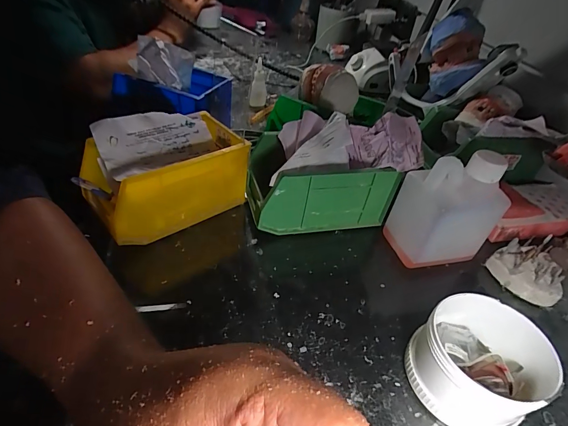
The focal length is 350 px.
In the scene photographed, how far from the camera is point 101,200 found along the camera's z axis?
0.37 meters

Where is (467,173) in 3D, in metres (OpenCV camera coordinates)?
(0.186, -0.040, 0.364)

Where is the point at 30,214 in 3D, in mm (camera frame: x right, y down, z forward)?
(-211, 1, 281)

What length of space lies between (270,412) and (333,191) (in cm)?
29.4

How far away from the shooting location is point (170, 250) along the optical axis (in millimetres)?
397

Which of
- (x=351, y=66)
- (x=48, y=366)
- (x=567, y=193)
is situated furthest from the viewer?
(x=351, y=66)

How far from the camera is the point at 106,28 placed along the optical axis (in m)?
0.73

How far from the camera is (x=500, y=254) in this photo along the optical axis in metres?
0.41

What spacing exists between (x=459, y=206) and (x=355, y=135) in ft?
0.51

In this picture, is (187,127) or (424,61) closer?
(187,127)

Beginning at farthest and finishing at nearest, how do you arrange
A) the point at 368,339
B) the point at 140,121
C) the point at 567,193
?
the point at 567,193 → the point at 140,121 → the point at 368,339

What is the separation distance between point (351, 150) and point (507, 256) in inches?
8.52

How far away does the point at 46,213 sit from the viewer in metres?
0.29

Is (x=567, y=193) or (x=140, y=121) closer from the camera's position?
(x=140, y=121)

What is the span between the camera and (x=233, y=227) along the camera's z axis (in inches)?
16.53

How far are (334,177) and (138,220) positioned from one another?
21.3cm

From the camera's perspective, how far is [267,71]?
802 mm

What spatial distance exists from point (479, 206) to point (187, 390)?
329mm

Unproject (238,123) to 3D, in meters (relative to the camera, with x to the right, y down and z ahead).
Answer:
(-0.083, -0.162, 0.633)

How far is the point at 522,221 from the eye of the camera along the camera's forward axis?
0.44 metres

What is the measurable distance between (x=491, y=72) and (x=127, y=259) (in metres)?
0.54

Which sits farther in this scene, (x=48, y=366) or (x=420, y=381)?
(x=420, y=381)

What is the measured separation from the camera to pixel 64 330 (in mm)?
197
